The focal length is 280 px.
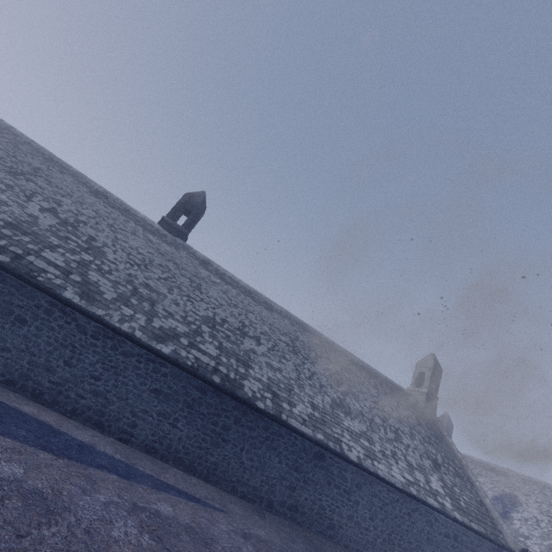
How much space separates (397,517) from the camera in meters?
12.0

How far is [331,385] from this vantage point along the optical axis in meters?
15.2

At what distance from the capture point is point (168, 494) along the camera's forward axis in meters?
7.27

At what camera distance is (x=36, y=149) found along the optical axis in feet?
50.3

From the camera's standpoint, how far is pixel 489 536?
1352 centimetres

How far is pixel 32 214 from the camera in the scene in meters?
11.0

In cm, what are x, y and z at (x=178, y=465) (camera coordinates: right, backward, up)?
(-330, -931, -639)

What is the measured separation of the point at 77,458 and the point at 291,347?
10.9 metres

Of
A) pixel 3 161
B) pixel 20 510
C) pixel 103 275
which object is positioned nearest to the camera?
pixel 20 510

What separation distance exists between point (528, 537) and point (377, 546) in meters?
19.1

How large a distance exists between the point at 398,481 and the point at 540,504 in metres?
22.2

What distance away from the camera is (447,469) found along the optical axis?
16.0 m

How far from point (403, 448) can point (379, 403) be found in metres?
2.70

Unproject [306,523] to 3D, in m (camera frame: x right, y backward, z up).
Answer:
(1.16, -10.49, -9.39)

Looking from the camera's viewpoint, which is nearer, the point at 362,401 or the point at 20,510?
the point at 20,510

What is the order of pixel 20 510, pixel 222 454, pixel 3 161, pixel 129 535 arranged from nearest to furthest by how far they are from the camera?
pixel 20 510 → pixel 129 535 → pixel 222 454 → pixel 3 161

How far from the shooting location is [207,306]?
13875 mm

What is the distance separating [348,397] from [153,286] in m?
11.7

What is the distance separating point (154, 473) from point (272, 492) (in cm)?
468

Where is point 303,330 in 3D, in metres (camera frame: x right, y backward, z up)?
(1.85, -18.80, -3.73)

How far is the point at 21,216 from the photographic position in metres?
10.6

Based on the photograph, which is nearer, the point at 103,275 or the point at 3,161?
the point at 103,275

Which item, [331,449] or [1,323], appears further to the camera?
[331,449]
